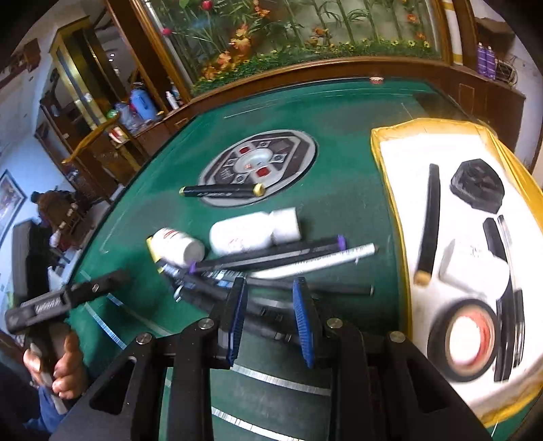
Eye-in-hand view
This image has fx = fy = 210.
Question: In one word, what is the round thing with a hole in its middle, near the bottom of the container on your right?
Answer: Tape

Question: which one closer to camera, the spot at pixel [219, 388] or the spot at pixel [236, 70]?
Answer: the spot at pixel [219, 388]

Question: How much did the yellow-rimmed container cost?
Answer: I can't tell what it cost from a photo.

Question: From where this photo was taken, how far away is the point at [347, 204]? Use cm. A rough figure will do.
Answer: 20 cm

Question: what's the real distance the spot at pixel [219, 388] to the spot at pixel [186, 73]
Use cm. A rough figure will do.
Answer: 174 cm

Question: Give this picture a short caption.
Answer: Markers and tape on a green table

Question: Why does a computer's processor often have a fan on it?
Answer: The fan blows away heat so the processor doesn't get too hot.

